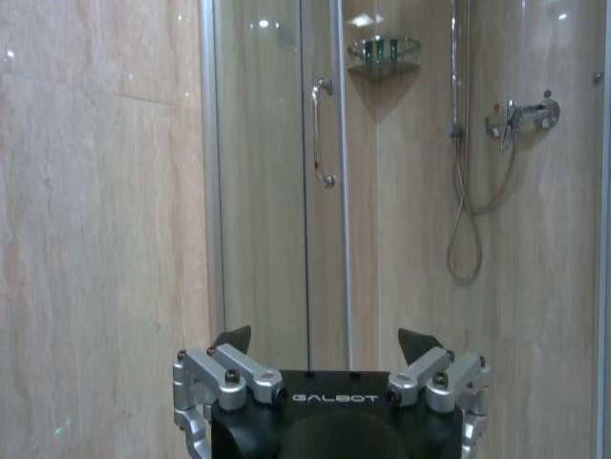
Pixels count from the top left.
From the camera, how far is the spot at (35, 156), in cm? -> Looks like 64.7 centimetres.
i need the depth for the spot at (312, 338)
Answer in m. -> About 0.647 metres from the camera.
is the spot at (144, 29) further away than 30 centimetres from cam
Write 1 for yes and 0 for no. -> 1
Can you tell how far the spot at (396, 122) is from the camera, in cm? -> It's 138.8 centimetres away.
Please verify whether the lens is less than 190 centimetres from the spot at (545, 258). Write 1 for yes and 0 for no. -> 1
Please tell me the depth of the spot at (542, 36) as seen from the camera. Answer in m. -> Maybe 1.015 metres.
